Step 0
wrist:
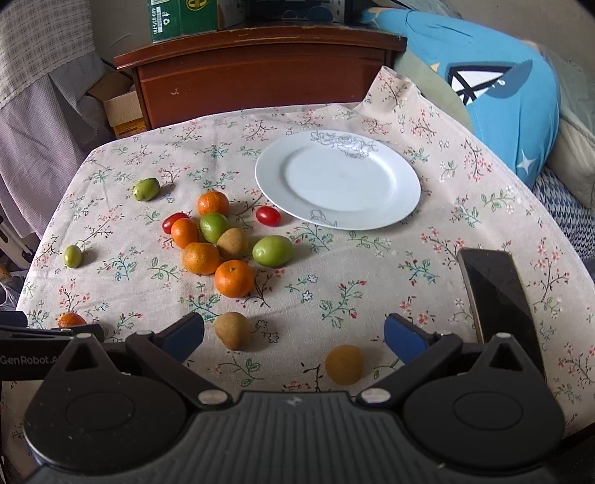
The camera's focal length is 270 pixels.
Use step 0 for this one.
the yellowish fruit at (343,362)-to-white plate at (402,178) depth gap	15.1 cm
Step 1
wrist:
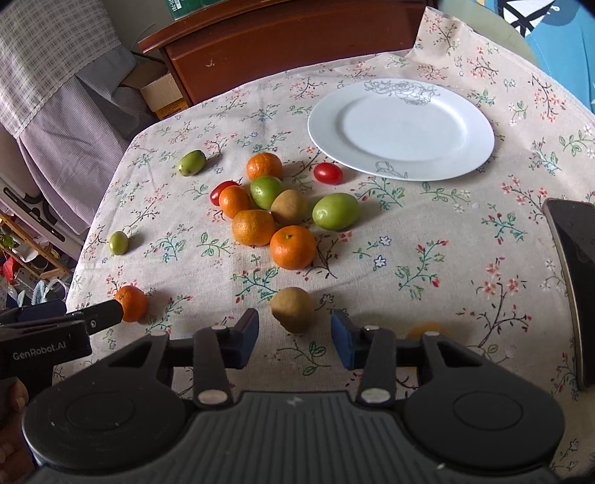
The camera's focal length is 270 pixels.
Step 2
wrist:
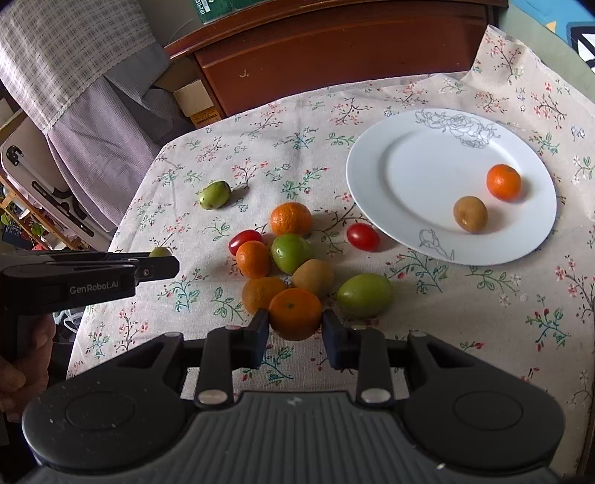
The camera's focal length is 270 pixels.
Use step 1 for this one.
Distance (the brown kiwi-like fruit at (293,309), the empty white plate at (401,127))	22.7 cm
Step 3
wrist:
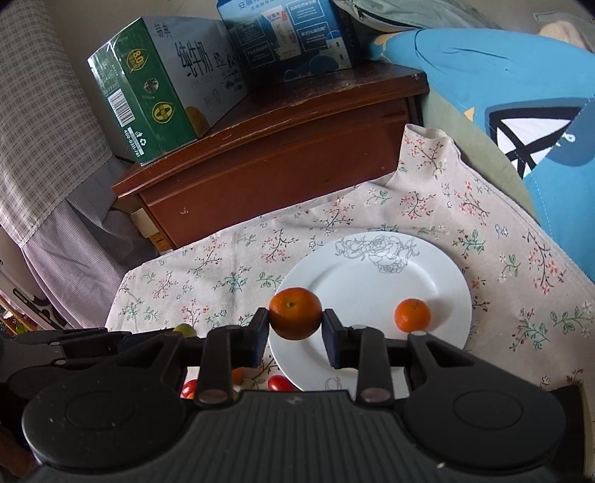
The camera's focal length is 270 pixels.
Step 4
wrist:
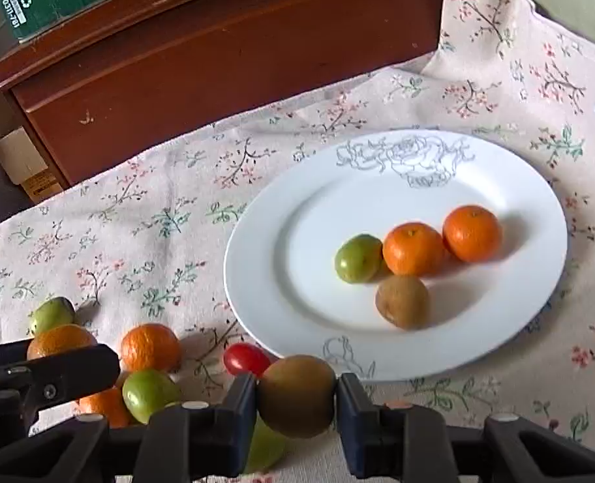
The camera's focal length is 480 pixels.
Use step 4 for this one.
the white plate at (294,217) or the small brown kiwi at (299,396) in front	The small brown kiwi
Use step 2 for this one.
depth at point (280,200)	26.2 cm
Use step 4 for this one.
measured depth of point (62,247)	40.6 cm
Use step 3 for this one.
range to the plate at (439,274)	25.3 cm
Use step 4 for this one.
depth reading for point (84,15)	34.8 cm
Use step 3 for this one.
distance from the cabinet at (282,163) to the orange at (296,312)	28.4 cm
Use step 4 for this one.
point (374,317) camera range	24.7 cm
